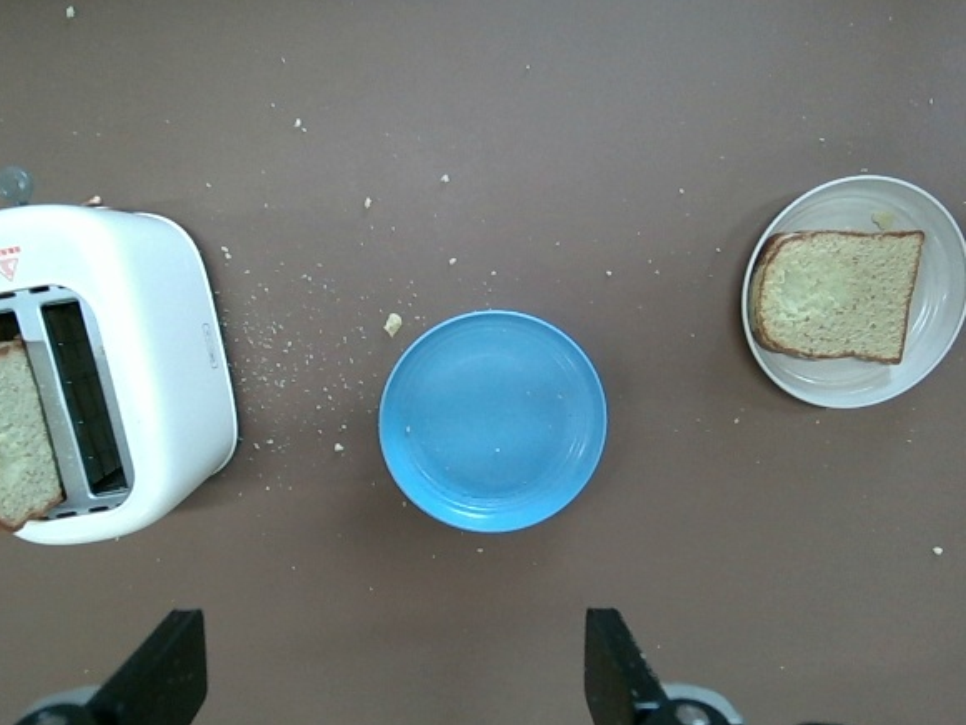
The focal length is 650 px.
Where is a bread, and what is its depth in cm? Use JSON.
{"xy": [836, 294], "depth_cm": 54.7}
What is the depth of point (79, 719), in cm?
10.5
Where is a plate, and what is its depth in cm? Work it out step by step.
Location: (933, 314)
Endpoints: (852, 177), (852, 407)
Size in pixels = 407 − 177 = 230 px
Physical size ≈ 19.9 cm
Depth = focal length × physical size / size in pixels = 650 × 19.9 / 230 = 56.2 cm
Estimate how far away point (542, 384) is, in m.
0.57
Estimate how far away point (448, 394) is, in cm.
57.2
